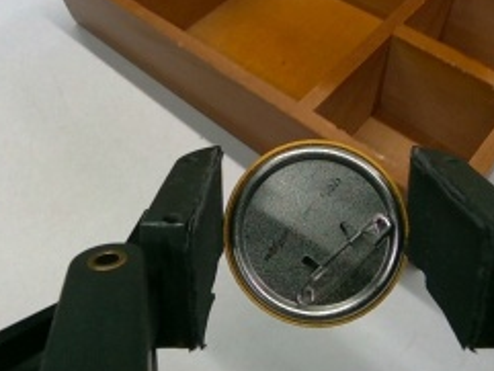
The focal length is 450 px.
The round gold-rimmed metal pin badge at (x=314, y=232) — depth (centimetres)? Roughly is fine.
9
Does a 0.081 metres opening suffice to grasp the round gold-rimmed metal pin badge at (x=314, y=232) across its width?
Yes
